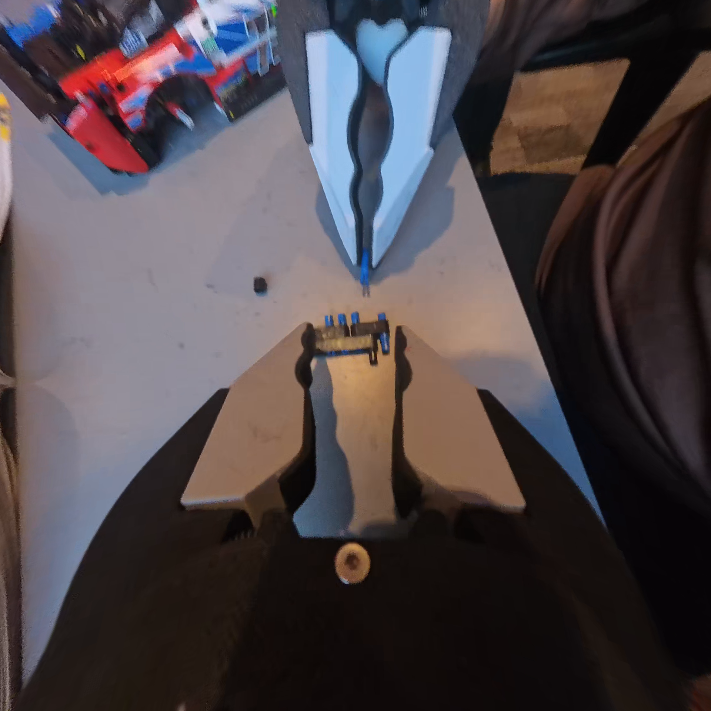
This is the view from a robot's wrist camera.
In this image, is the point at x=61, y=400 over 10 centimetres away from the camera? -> Yep
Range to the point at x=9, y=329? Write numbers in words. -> Nineteen centimetres
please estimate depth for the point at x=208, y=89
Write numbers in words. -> Twenty-three centimetres
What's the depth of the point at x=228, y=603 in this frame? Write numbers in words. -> Five centimetres
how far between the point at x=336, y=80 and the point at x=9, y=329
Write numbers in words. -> Twenty-five centimetres
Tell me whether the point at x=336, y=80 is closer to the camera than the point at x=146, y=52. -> Yep
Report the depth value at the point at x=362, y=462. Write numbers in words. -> Sixteen centimetres
